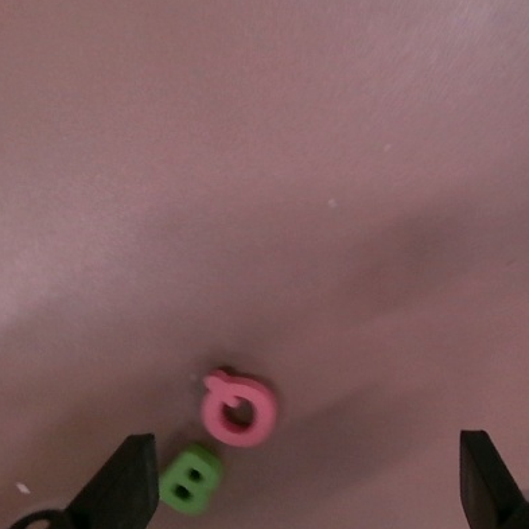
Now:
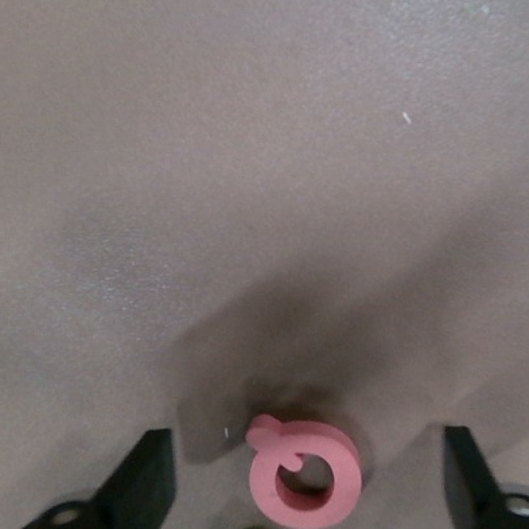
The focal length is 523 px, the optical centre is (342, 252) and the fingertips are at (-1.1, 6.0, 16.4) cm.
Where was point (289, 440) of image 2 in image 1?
[231, 387]
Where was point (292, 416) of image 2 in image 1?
[236, 371]
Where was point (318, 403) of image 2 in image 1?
[257, 362]
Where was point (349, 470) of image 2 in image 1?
[268, 411]
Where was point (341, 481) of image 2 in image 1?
[262, 417]
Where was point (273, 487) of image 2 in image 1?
[216, 416]
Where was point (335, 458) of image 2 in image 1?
[260, 402]
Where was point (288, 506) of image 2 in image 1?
[225, 429]
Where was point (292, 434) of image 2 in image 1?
[234, 383]
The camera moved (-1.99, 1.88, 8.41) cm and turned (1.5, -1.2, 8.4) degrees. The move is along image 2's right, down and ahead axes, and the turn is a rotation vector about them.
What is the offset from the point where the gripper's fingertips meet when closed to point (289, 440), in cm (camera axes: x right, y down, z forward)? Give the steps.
Same point in image 1: (231, 387)
Lens distortion: small
With the camera's turn undone = (231, 387) rotated by (-1.5, 1.2, -8.4) degrees = (264, 415)
Shift in x = 264 − 289 = -25 px
Pixels from centre = 264 − 342 = -78 px
Depth = (focal length × move right − pixels from centre × move ahead) / shift = (523 × (-1.99) − (-78) × 8.41) / (-25) = (-1040.77 − (-655.98)) / (-25) = -384.79 / (-25) = 15.4 cm
Right of the camera = (x − centre x) × depth / focal length = (289 − 342) × 15.4 / 523 = -1.6 cm
Down from the camera = (y − centre y) × depth / focal length = (440 − 252) × 15.4 / 523 = 5.5 cm
From the fingertips = (right, down, depth) − fingertips = (-1.6, 5.5, 15.4) − (-1.1, 6.0, 16.4) = (-0.5, -0.5, -1.0) cm
Is that point where the fingertips would close? yes
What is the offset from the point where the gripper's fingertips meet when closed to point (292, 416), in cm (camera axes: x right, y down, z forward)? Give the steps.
Same point in image 1: (236, 371)
Lens distortion: small
With the camera's turn undone = (236, 371) rotated by (-1.5, 1.2, -8.4) degrees = (266, 398)
Shift in x = 266 − 292 = -26 px
Pixels from centre = 266 − 342 = -76 px
Depth = (focal length × move right − pixels from centre × move ahead) / shift = (523 × (-1.99) − (-76) × 8.41) / (-26) = (-1040.77 − (-639.16)) / (-26) = -401.61 / (-26) = 15.4 cm
Right of the camera = (x − centre x) × depth / focal length = (292 − 342) × 15.4 / 523 = -1.5 cm
Down from the camera = (y − centre y) × depth / focal length = (416 − 252) × 15.4 / 523 = 4.8 cm
From the fingertips = (right, down, depth) − fingertips = (-1.5, 4.8, 15.4) − (-1.1, 6.0, 16.4) = (-0.4, -1.2, -1.0) cm
Is that point where the fingertips would close? maybe
